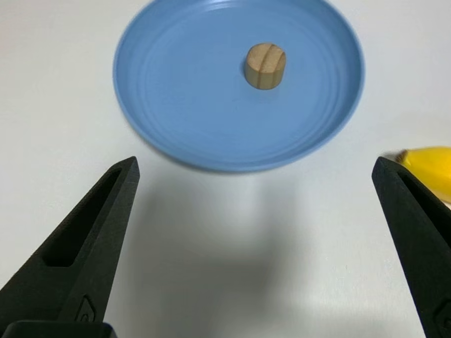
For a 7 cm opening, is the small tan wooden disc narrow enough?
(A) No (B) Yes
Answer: (B) Yes
